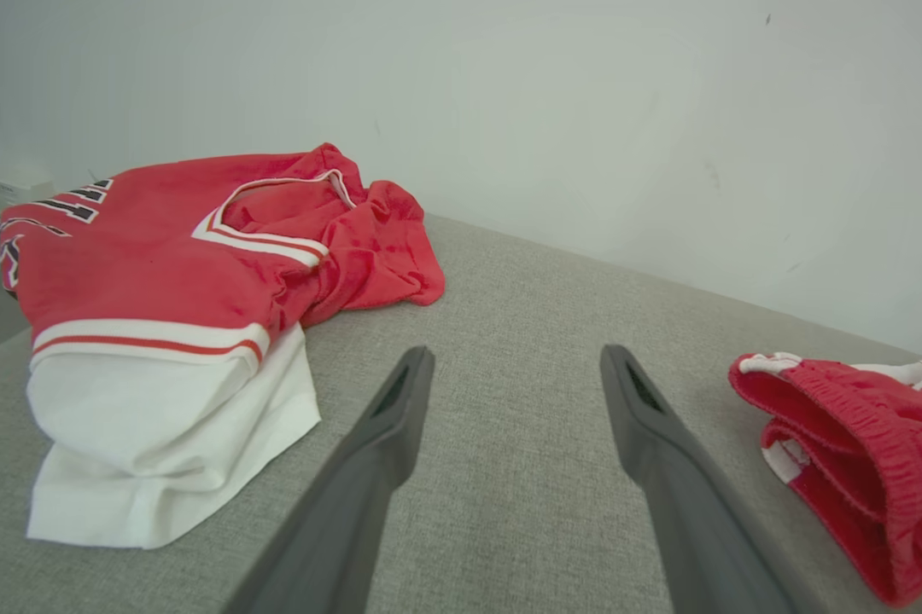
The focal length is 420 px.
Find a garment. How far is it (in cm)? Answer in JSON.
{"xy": [921, 478], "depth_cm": 15.1}
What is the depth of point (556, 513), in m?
0.174
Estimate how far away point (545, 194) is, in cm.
56.4
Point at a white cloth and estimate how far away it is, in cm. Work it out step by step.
Location: (166, 429)
Edge pixels: (159, 360), (180, 535)
Size in pixels = √((180 − 159)² + (535 − 360)²) = 176 px
Physical size ≈ 6.8 cm
Distance = focal length × physical size ÷ size in pixels = 420 × 6.8 ÷ 176 = 16.2 cm
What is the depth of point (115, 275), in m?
0.200
